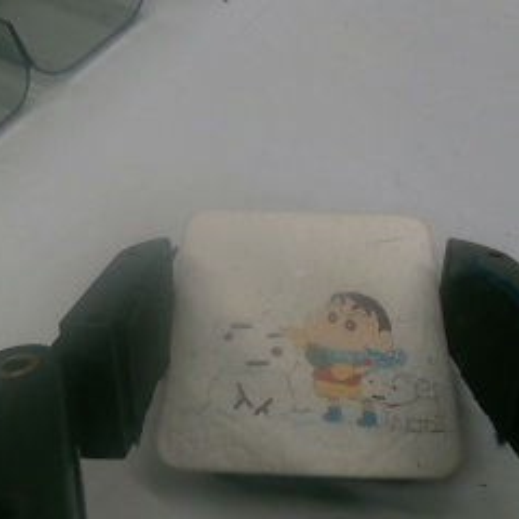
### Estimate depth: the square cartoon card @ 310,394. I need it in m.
About 0.081 meters from the camera.

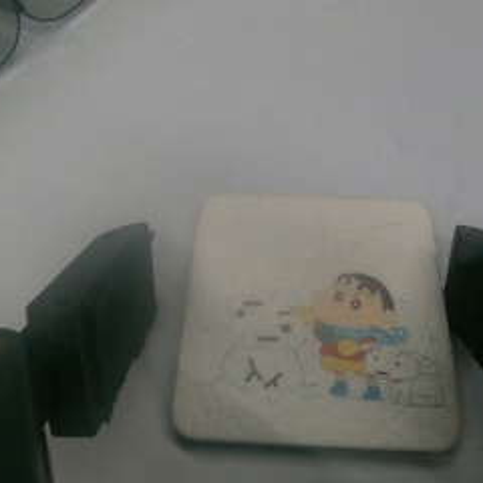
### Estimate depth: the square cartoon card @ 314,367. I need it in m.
About 0.092 meters from the camera.

